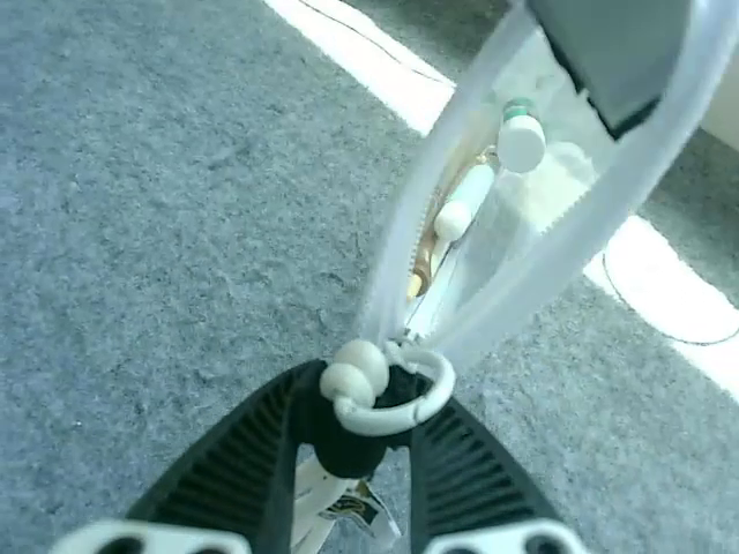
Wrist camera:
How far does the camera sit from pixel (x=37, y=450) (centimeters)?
About 21.5 cm
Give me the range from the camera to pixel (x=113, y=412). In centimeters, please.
About 22.8 cm
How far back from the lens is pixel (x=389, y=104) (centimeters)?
About 36.6 cm
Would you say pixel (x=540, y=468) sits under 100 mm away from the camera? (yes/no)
No
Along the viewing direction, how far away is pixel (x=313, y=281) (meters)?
About 0.279 m
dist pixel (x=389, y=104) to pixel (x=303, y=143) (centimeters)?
About 7.5 cm
